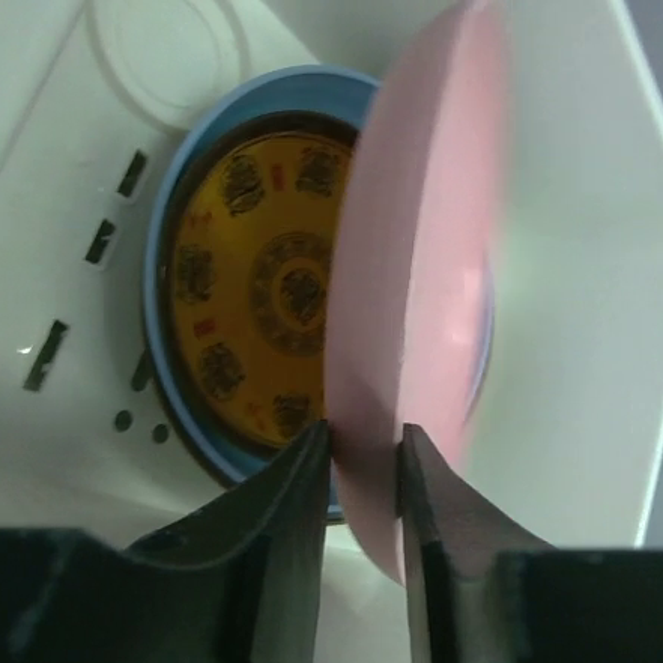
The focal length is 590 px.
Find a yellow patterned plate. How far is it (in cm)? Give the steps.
Position in the image: (265, 286)
Endpoints: (229, 433), (267, 115)
Size in pixels = √((267 − 229)² + (433 − 115)²) = 320 px
Physical size ≈ 12.8 cm
Distance = focal length × physical size / size in pixels = 590 × 12.8 / 320 = 23.6 cm
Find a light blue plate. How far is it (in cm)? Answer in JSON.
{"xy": [157, 323], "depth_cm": 21.0}
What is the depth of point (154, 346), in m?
0.211
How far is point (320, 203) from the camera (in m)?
0.267
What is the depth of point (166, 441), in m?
0.263
